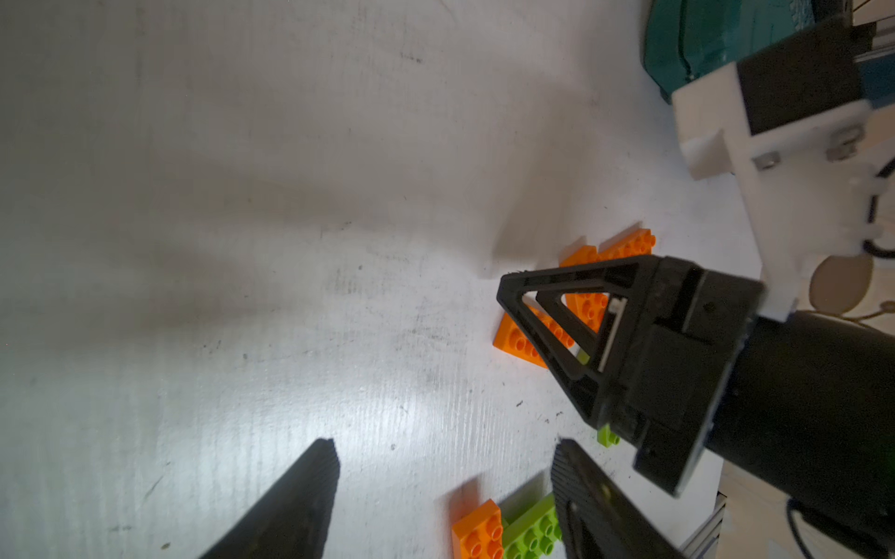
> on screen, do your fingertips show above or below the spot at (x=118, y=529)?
Above
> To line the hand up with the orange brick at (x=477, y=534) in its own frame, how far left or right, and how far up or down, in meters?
Right: 0.019 m; down: 0.125 m
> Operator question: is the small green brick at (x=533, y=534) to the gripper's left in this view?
No
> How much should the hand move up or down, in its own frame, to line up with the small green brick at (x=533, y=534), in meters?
Down: 0.157 m
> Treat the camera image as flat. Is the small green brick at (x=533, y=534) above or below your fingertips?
Below
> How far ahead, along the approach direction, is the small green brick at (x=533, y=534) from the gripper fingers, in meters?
Approximately 0.055 m
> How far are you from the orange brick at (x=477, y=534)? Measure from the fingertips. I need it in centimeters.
Approximately 13.3 cm
